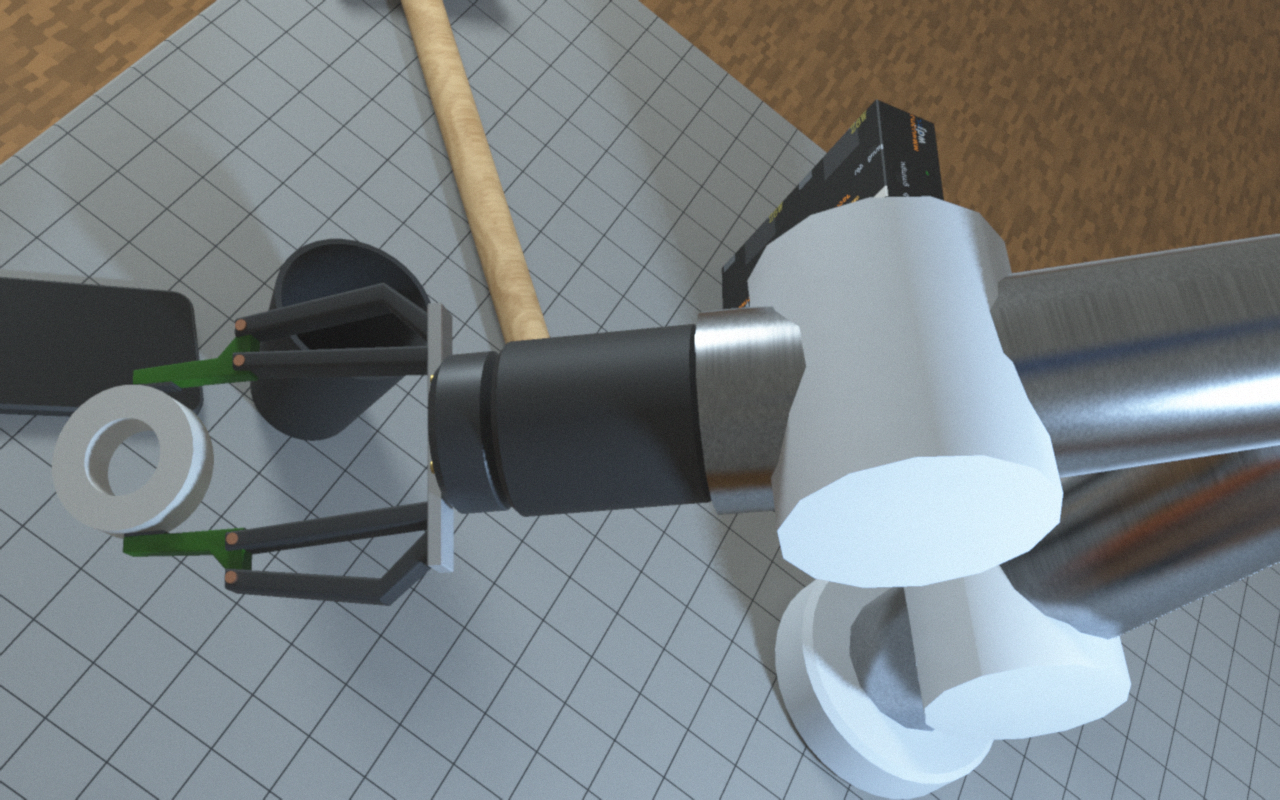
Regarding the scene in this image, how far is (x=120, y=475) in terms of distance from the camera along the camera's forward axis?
0.722 m

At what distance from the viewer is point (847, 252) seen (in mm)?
554

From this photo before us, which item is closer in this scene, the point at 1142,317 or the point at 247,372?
the point at 1142,317

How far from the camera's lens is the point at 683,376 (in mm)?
556

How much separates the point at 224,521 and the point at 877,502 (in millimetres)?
348

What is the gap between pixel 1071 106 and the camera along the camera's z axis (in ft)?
9.039

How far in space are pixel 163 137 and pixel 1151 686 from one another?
0.685 m

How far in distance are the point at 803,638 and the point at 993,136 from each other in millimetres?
1915

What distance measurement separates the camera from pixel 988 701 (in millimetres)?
753

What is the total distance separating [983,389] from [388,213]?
45.4 cm

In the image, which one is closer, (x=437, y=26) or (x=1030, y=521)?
(x=1030, y=521)

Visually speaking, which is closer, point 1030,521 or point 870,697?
point 1030,521

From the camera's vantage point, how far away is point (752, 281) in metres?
0.595

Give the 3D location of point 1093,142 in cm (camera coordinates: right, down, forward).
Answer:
(80.1, -45.5, 272.9)

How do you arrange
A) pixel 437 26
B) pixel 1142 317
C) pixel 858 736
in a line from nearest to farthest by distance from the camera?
pixel 1142 317 → pixel 858 736 → pixel 437 26

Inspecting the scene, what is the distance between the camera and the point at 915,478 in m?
0.516

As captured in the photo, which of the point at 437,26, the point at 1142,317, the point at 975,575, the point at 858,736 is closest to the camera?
the point at 1142,317

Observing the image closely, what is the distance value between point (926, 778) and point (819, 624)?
98mm

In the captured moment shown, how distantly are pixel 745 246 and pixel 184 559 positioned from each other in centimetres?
41.0

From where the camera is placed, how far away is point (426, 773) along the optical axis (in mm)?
721

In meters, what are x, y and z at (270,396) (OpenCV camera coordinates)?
(-0.180, -0.002, 0.755)

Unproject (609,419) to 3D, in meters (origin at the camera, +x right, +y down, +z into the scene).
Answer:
(-0.011, 0.007, 0.557)

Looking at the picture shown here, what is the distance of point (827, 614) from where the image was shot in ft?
2.756
